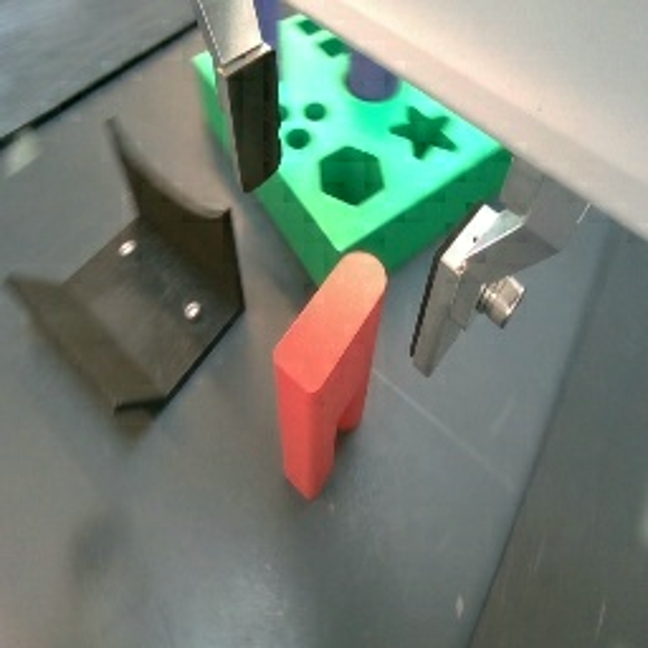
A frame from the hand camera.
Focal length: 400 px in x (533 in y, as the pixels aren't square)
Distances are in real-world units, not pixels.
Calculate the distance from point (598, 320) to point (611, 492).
5 inches
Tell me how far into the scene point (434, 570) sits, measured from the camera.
9 inches
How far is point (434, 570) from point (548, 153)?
8 inches
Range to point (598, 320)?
11 inches
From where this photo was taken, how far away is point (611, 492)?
8 inches
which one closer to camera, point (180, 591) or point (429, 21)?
point (429, 21)
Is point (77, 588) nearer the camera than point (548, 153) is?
no
